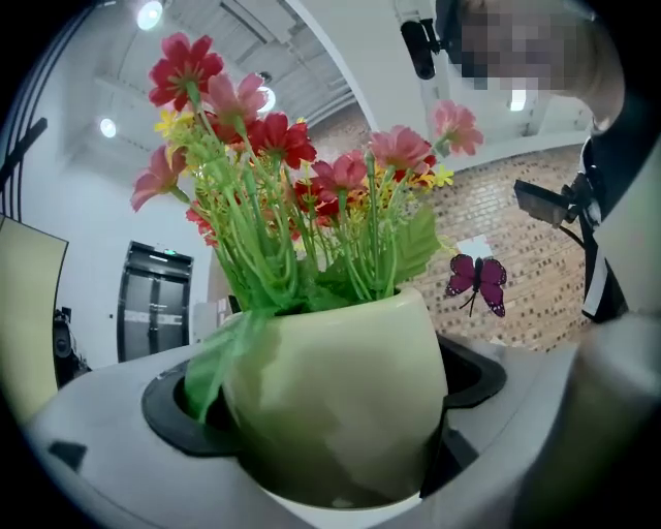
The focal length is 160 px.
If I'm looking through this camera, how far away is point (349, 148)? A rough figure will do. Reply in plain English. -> Close to 2.3 metres.
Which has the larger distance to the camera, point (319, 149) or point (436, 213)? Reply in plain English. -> Point (319, 149) is the farther one.
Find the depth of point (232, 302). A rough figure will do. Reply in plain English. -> Roughly 2.4 metres.
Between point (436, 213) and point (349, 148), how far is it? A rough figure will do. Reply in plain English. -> That's roughly 1.9 metres.
